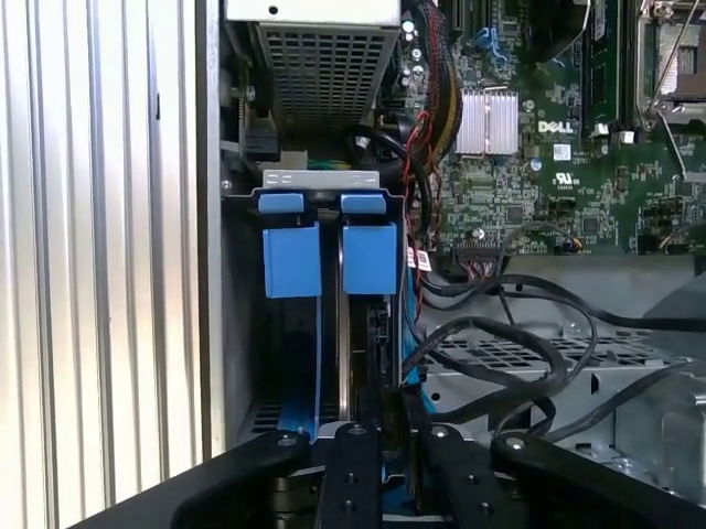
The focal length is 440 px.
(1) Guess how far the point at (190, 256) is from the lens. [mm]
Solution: 314
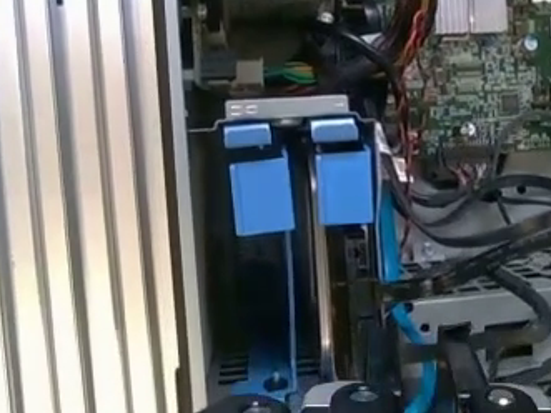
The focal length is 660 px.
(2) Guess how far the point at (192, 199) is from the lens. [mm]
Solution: 228
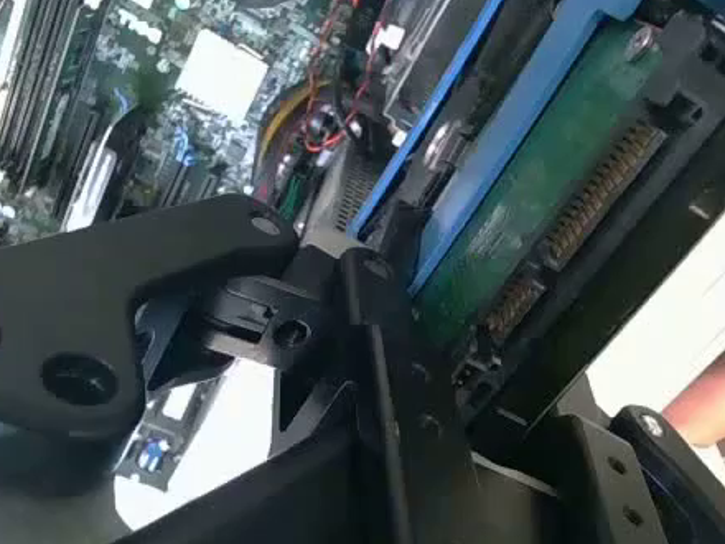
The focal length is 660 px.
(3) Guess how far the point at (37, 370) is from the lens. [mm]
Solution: 72
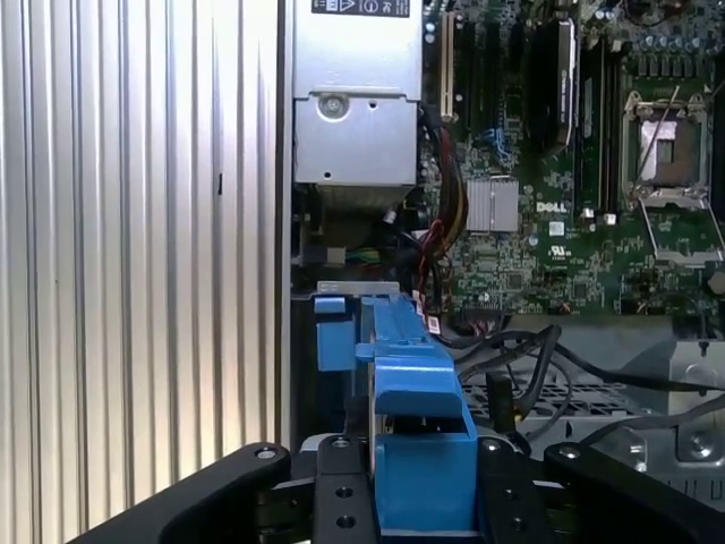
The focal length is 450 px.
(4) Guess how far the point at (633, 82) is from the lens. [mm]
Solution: 381
